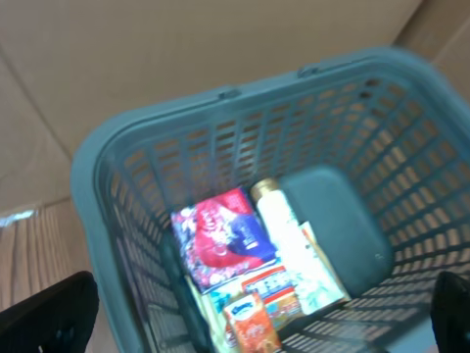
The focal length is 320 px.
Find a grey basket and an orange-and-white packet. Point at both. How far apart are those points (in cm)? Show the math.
Grey basket: pixel (362, 116), depth ≈ 49.2 cm
Orange-and-white packet: pixel (245, 312), depth ≈ 41.4 cm
Difference across the image ≈ 32.4 cm
Depth difference = 49.2 − 41.4 = 7.8 cm
Straight-line distance = √(difference across the image² + depth difference²) = √(32.4² + 7.8²) = 33.3 cm
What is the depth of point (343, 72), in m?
0.401
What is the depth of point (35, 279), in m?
0.476
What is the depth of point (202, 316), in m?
0.450
